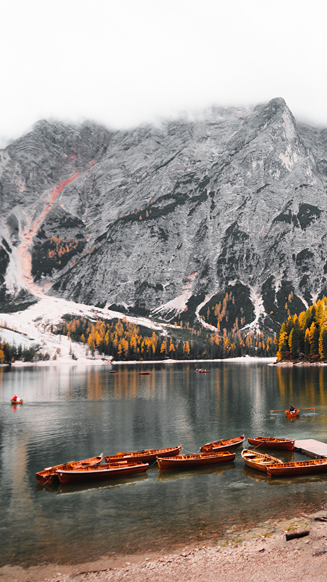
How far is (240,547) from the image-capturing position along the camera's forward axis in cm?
2404

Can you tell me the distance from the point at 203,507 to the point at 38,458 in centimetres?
2556

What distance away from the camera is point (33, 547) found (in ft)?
84.8

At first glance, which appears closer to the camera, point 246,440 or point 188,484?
point 188,484

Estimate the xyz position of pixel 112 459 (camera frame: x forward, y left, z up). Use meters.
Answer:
(43.35, 5.85, -19.65)

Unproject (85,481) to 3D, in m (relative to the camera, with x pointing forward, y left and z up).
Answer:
(39.42, 8.11, -20.19)

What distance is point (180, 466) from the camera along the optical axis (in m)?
42.2

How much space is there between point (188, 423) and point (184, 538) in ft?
131

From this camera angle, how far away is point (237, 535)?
85.2 ft

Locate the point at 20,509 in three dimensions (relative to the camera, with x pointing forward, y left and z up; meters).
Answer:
(32.52, 12.33, -19.04)

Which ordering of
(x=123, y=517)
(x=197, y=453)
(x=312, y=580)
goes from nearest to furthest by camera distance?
1. (x=312, y=580)
2. (x=123, y=517)
3. (x=197, y=453)

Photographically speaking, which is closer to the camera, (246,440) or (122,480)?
(122,480)

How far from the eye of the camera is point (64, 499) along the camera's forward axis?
34.9 m

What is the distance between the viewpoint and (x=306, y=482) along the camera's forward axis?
121ft

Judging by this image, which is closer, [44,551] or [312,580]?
[312,580]

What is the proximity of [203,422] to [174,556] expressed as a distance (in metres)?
43.8

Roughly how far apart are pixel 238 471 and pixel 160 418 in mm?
32145

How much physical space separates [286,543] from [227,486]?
12.8 meters

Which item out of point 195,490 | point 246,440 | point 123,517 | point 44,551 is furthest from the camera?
point 246,440

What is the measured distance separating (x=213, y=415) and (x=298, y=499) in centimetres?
4045

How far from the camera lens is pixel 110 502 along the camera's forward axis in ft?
111

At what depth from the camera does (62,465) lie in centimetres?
4007

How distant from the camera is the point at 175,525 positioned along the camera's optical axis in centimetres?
2813
